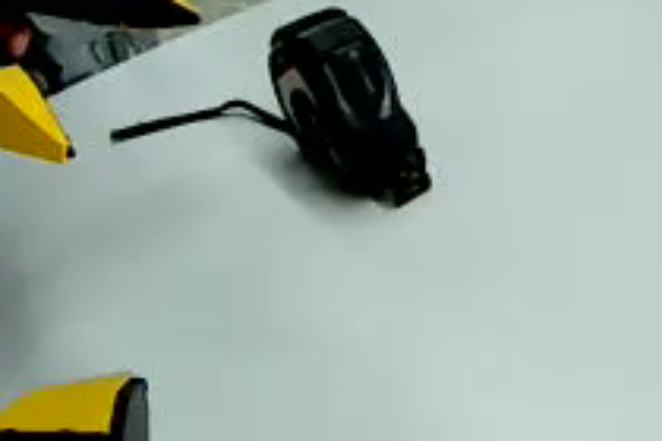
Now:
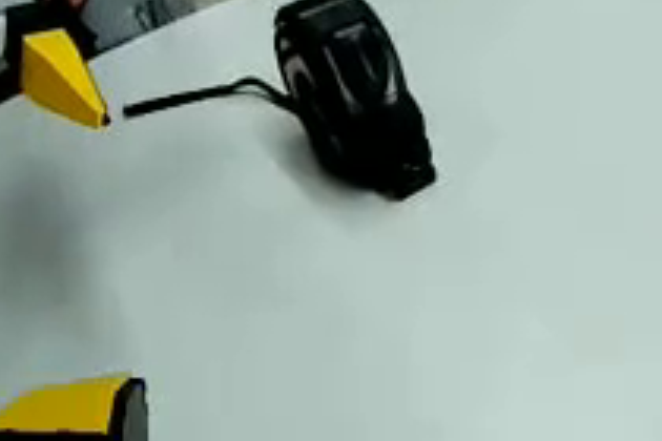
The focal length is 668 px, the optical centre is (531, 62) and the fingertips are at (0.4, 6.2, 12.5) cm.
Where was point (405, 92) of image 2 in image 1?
[398, 106]
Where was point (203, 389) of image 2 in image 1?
[199, 401]
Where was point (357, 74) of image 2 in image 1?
[356, 88]
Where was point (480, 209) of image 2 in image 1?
[471, 221]
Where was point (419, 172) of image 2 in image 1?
[416, 179]
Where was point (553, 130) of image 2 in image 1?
[538, 140]
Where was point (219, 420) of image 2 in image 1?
[214, 431]
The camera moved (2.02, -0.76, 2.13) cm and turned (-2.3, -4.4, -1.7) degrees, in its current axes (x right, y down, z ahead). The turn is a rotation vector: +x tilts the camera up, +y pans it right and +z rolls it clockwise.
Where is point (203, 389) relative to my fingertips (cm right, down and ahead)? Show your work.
Same point in image 1: (199, 401)
Lens distortion: too large to triangulate
Depth by eye ≈ 20.5 cm
Right of the camera ≈ -12.2 cm
Down from the camera ≈ 12.1 cm
Offset = (right, down, depth) − fingertips = (-12.2, 12.1, 20.5) − (0.4, 6.2, 12.5) = (-12.6, 5.9, 8.0) cm
Between the fingers? no
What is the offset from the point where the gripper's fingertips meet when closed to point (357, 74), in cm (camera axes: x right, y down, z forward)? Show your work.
Same point in image 1: (356, 88)
Lens distortion: small
Without the rotation = (356, 88) rotated by (2.3, 4.4, 1.7) degrees = (410, 57)
Parallax in x = 410 − 357 = 53 px
Pixels from centre = 410 − 531 = -121 px
Depth = (focal length × move right − pixels from centre × move ahead) / parallax = (668 × 2.02 − (-121) × 2.13) / 53 = (1349.36 − (-257.73)) / 53 = 1607.09 / 53 = 30.3 cm
Right of the camera ≈ -8.1 cm
Down from the camera ≈ 0.6 cm
Offset = (right, down, depth) − fingertips = (-8.1, 0.6, 30.3) − (0.4, 6.2, 12.5) = (-8.5, -5.6, 17.8) cm
Between the fingers? no
